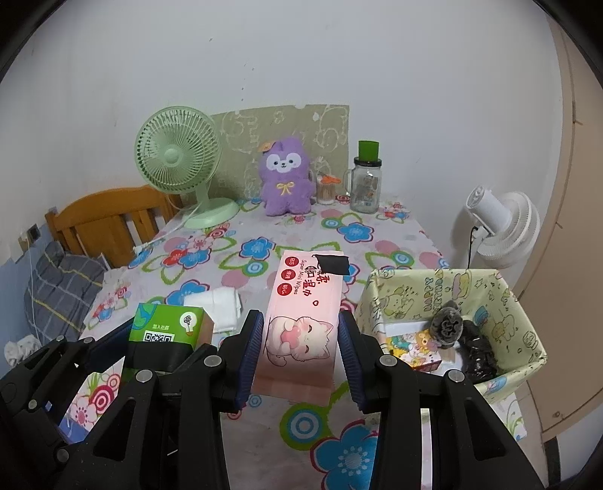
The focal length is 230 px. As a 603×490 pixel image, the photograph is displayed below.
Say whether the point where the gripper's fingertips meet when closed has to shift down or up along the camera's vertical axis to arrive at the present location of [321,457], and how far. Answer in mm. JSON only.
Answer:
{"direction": "down", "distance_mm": 166}

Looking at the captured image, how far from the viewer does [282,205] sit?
58.6 centimetres

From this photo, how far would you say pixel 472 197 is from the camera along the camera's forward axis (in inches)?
23.05

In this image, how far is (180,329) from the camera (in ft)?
0.370

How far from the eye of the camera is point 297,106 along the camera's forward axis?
0.560 m

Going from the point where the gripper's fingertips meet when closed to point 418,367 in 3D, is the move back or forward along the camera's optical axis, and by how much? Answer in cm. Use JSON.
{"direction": "forward", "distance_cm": 8.5}

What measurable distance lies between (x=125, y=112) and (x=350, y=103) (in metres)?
0.753

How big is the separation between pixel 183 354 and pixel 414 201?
2.631 feet

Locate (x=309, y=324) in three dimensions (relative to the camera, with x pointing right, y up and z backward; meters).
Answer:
(0.005, -0.035, -0.118)

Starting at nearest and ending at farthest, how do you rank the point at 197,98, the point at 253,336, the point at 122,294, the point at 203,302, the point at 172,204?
the point at 253,336 → the point at 203,302 → the point at 122,294 → the point at 197,98 → the point at 172,204

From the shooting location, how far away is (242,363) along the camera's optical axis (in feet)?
0.260

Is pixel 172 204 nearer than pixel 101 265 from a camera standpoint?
Yes

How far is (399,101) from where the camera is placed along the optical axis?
0.529m

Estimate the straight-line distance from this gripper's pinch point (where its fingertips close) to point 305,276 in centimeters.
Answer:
2.7

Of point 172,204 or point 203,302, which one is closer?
point 203,302

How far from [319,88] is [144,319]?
2.218 feet

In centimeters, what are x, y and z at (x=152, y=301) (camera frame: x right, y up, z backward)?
(-27.1, -8.0, -36.2)

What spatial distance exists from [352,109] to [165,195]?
0.646 meters

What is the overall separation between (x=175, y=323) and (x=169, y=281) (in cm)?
34.8

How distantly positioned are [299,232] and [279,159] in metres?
0.216

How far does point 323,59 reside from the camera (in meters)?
0.470

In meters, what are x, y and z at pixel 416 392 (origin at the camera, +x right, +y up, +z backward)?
(0.038, -0.043, -0.059)

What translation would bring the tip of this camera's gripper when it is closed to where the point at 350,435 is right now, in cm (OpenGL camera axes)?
(5.3, -15.0, -6.0)

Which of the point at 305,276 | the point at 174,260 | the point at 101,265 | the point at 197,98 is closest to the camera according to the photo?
the point at 305,276

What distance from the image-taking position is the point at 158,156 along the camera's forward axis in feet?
1.361

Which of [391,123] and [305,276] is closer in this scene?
[305,276]

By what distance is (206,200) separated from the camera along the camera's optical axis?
0.604 metres
